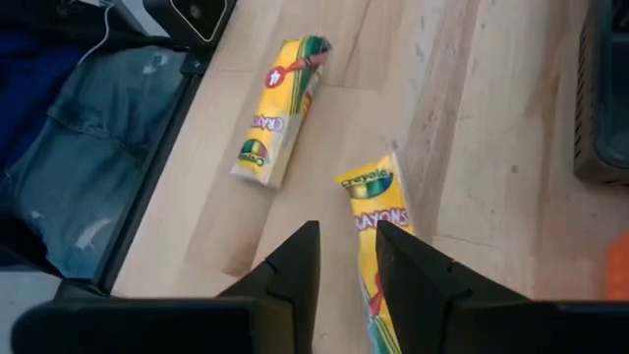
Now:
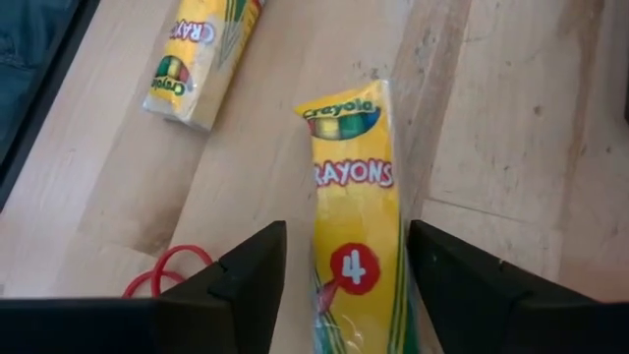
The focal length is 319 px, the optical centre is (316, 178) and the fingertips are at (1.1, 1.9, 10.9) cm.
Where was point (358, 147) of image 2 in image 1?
[382, 201]
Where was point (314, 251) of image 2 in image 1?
[362, 273]
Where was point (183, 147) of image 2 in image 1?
[258, 200]
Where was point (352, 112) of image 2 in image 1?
[374, 179]
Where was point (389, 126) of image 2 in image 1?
[400, 184]
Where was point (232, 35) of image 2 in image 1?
[294, 123]
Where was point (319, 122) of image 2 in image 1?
[354, 188]
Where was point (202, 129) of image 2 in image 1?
[274, 187]
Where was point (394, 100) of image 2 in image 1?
[405, 165]
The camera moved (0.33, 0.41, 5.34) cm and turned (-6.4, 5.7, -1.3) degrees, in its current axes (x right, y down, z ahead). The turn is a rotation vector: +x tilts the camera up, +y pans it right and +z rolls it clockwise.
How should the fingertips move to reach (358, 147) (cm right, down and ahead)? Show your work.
Match in image 1: (382, 201)
Lens distortion: small
Corrected for the turn = (382, 201) rotated by (6.4, -5.7, 1.3) degrees = (349, 166)
Parallax in y = 166 - 147 = 19 px
Pixels from centre = 166 - 178 = -12 px
Depth = (focal length * move down - pixels from centre * move ahead) / parallax = (319 * 0.41 - (-12) * 5.34) / 19 = (130.79 - (-64.08)) / 19 = 194.87 / 19 = 10.3 cm
Right of the camera = (x - centre x) * depth / focal length = (358 - 316) * 10.3 / 319 = 1.4 cm
Down from the camera = (y - centre y) * depth / focal length = (147 - 178) * 10.3 / 319 = -1.0 cm
Offset = (right, down, depth) - fingertips = (1.4, -1.0, 10.3) - (1.1, 1.9, 10.9) = (0.3, -2.9, -0.6) cm
Is that point where the fingertips would close? no
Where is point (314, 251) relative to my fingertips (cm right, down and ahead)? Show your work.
Match in image 1: (362, 273)
Lens distortion: small, but the parallax is too slight for a reliable depth
Depth ~ 10.0 cm
Right of the camera = (x - centre x) * depth / focal length = (314 - 316) * 10.0 / 319 = -0.1 cm
Down from the camera = (y - centre y) * depth / focal length = (251 - 178) * 10.0 / 319 = 2.3 cm
Offset = (right, down, depth) - fingertips = (-0.1, 2.3, 10.0) - (1.1, 1.9, 10.9) = (-1.2, 0.4, -0.9) cm
Is that point where the fingertips would close? yes
